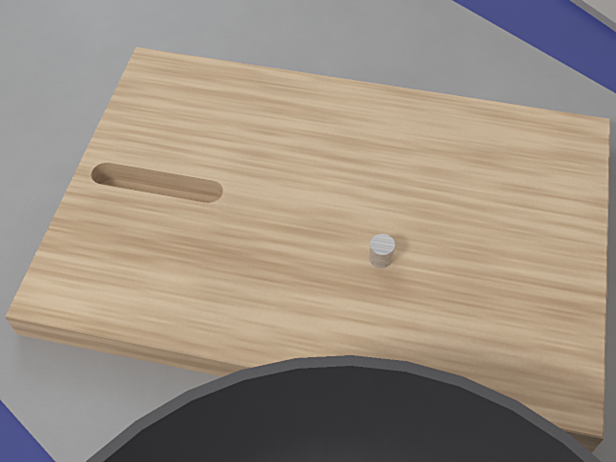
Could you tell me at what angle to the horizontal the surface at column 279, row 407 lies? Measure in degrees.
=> 67°
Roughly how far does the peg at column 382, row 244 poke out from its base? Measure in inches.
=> 0.3 inches
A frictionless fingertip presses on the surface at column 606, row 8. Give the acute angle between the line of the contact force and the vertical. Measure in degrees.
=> 0°
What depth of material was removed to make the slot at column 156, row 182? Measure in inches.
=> 0.4 inches
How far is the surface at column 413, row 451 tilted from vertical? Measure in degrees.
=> 34°
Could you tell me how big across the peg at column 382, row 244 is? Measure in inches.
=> 0.3 inches
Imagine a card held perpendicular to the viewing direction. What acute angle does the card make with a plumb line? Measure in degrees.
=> 56°
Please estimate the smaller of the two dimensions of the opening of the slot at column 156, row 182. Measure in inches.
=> 0.4 inches
